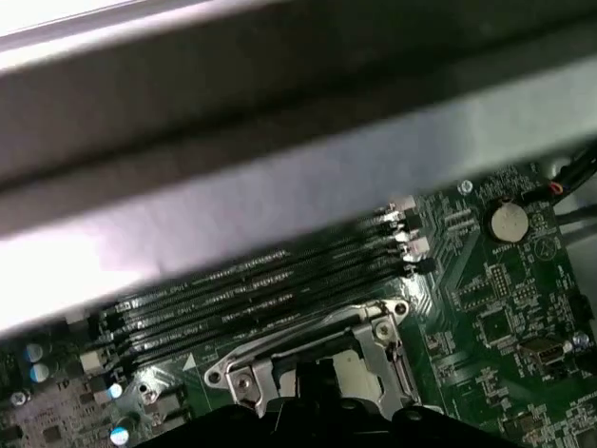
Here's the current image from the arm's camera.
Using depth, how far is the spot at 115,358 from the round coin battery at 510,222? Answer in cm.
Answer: 19.5
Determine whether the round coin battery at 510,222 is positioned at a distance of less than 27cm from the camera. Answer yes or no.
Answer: Yes
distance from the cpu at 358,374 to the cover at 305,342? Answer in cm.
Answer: 2.8
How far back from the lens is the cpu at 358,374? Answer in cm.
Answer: 17.4
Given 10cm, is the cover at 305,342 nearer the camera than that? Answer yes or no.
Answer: No
